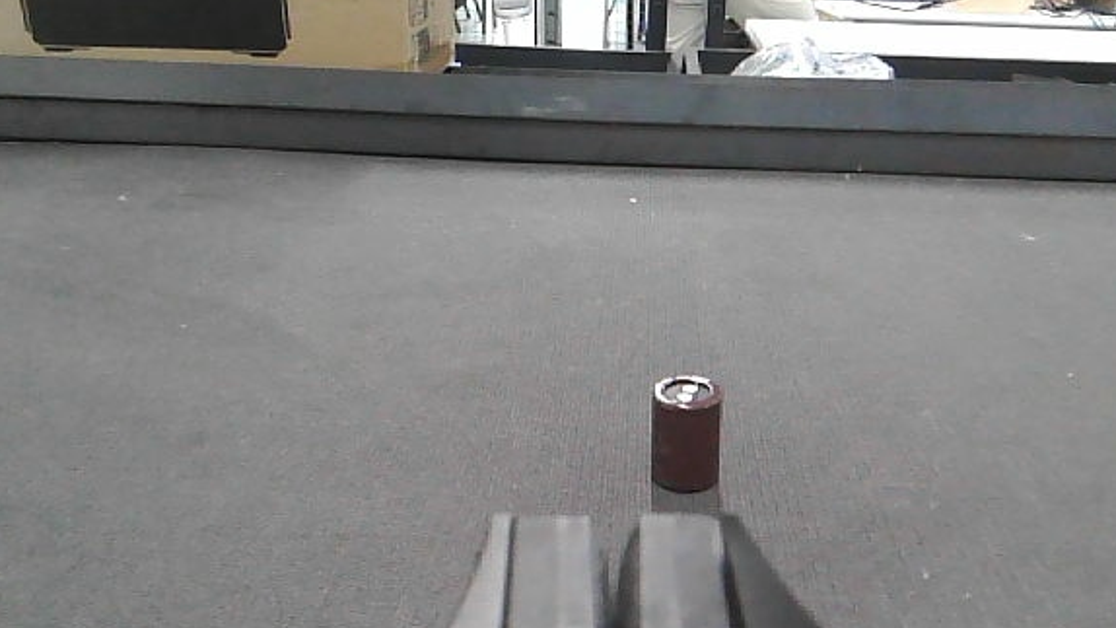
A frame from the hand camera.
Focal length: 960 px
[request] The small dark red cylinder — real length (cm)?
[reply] Around 4.9 cm
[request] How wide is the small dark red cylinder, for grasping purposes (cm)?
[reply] Around 2.8 cm
